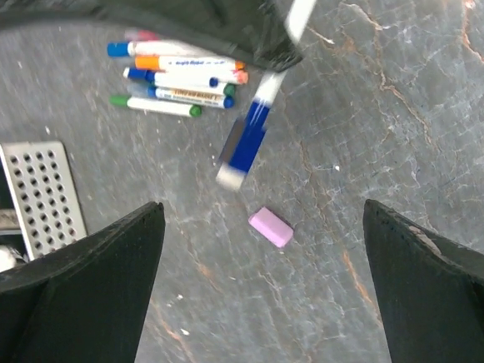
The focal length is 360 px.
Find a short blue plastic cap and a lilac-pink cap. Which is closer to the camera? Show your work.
Short blue plastic cap: pixel (117, 48), depth ~ 39.4 cm
Lilac-pink cap: pixel (265, 221), depth ~ 34.7 cm
Compare the depths: 34.7 < 39.4
Answer: lilac-pink cap
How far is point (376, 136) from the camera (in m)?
0.31
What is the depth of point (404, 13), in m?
0.28
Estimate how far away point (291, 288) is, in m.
0.37
